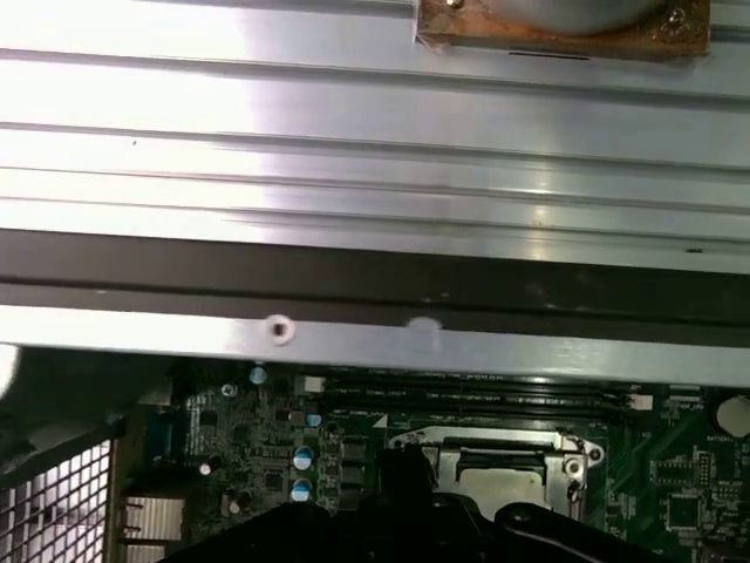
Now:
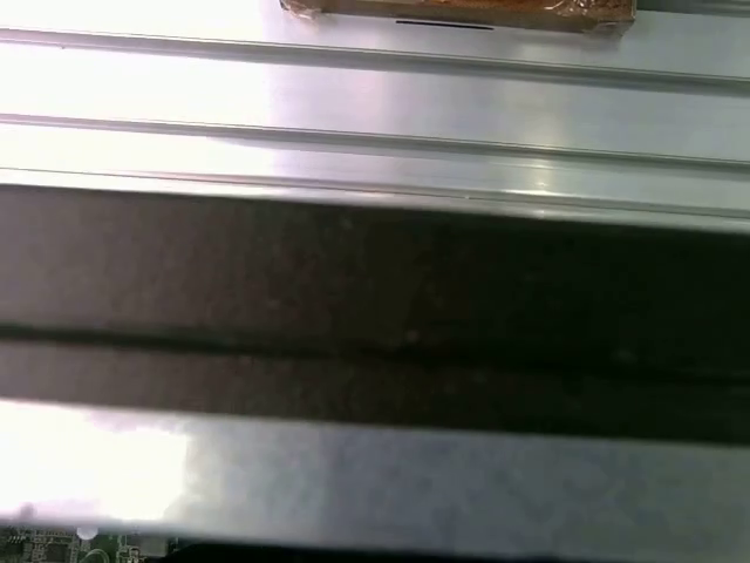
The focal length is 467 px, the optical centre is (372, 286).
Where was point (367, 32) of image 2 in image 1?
[485, 62]
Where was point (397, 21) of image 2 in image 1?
[510, 53]
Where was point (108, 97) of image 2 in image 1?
[270, 118]
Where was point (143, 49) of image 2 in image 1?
[298, 77]
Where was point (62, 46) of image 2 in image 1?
[230, 74]
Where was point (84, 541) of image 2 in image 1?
[290, 476]
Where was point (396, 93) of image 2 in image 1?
[510, 114]
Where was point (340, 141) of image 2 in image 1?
[464, 155]
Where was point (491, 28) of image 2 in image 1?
[588, 59]
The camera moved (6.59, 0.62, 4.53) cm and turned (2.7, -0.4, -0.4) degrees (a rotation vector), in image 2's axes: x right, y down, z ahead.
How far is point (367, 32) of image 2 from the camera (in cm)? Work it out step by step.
Match in image 1: (485, 62)
Lens distortion: small
With the camera's turn undone = (485, 62) rotated by (-2.7, 0.4, 0.4) degrees = (487, 89)
Disparity in x = 487 - 367 = 120 px
Pixels from centre = 487 - 372 = 115 px
Depth = (focal length * move right - pixels from centre * move ahead) / disparity = (467 * 6.59 - 115 * 4.53) / 120 = (3077.53 - 520.95) / 120 = 2556.58 / 120 = 21.3 cm
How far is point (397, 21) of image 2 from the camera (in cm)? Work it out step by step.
Match in image 1: (510, 53)
Lens distortion: small
With the camera's turn undone = (510, 53) rotated by (-2.7, 0.4, 0.4) degrees = (512, 80)
Disparity in x = 512 - 397 = 115 px
Pixels from centre = 512 - 372 = 140 px
Depth = (focal length * move right - pixels from centre * move ahead) / disparity = (467 * 6.59 - 140 * 4.53) / 115 = (3077.53 - 634.2) / 115 = 2443.33 / 115 = 21.2 cm
